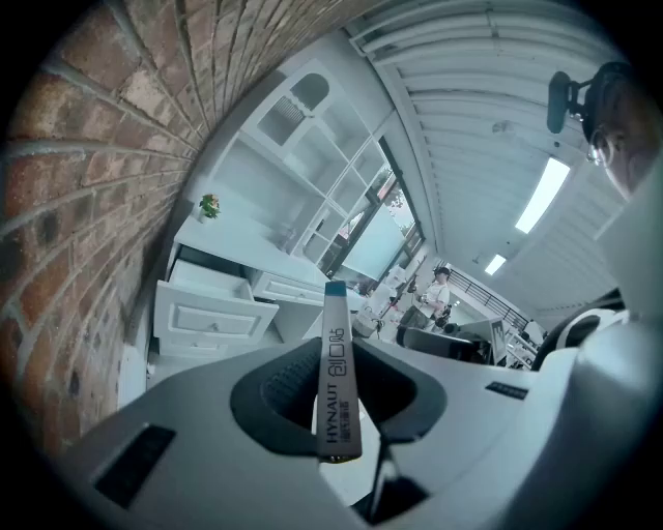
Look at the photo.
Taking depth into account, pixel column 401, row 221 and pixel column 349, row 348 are 11.5 ft apart.
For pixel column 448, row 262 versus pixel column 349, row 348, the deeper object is pixel column 448, row 262.
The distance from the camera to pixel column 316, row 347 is 0.3 ft.
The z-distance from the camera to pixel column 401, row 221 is 10.3 ft.
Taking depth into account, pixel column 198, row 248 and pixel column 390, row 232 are 10.1 ft apart.
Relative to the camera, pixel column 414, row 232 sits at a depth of 12.1 ft.
